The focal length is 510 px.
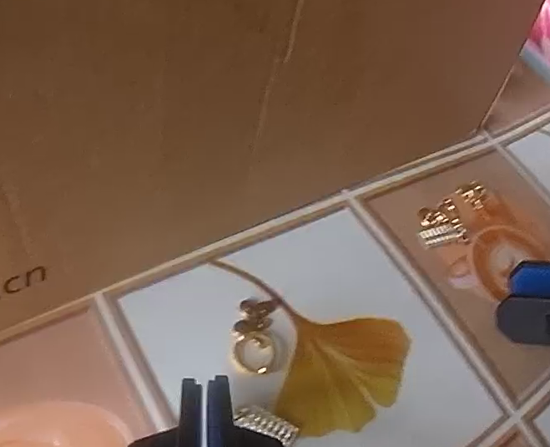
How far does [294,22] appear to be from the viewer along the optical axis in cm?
10.7

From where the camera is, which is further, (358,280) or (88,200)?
(358,280)

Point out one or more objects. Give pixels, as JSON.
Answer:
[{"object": "short silver ribbed clasp", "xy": [266, 423]}]

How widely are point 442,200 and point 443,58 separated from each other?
0.196 feet

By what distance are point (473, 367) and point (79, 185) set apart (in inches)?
4.97

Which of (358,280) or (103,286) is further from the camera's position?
(358,280)

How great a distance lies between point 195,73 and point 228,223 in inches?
2.45

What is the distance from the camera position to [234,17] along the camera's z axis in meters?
0.096

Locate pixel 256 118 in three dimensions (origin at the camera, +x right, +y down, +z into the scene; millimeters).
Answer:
(-4, -26, 126)

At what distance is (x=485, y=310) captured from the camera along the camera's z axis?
0.165 m

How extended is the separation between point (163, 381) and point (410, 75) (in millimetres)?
117

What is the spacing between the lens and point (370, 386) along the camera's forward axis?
0.139 meters

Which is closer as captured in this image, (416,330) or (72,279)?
(72,279)

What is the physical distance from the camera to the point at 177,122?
111 mm

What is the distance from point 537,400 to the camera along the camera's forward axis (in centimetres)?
14.6

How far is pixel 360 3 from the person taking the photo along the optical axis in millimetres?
114

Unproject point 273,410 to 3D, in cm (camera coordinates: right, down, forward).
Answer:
(0.0, 4.9, 13.0)

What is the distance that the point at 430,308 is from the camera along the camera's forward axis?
16.1 cm
